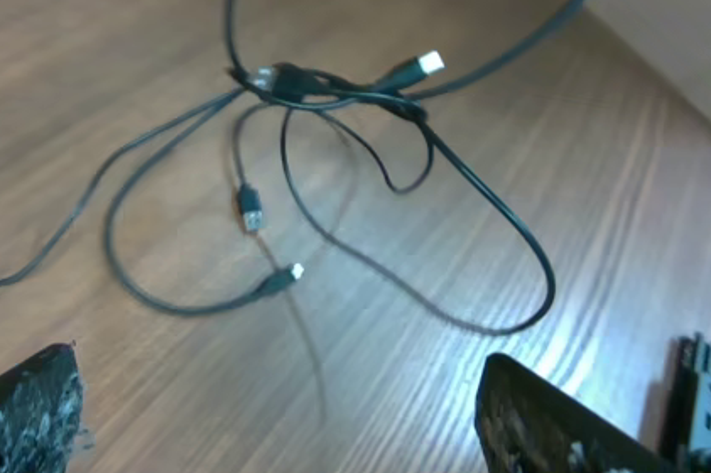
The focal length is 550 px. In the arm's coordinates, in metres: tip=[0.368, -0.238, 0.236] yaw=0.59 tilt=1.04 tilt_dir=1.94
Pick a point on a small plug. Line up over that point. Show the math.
Small plug: at (249, 206)
Going straight down, the gripper lands at: (125, 465)
Error right in the image ≈ 0.062 m
Error up in the image ≈ 0.169 m
Image right, in the arm's axes = (cos(yaw), sin(yaw)) = (cos(0.59), sin(0.59)) = (0.831, 0.556)
Image up, in the arm's axes = (-sin(yaw), cos(yaw)) = (-0.556, 0.831)
Move = error right · image right + error up · image up = 0.062 · (0.831, 0.556) + 0.169 · (-0.556, 0.831) = (-0.042, 0.175) m
Target = tip + move = (0.368, -0.238) + (-0.042, 0.175) = (0.326, -0.063) m
Length of the move = √((-0.042)² + 0.175²) = 0.180 m
Lined up already (within 0.02 m)? 0.180 ≥ 0.02, so no
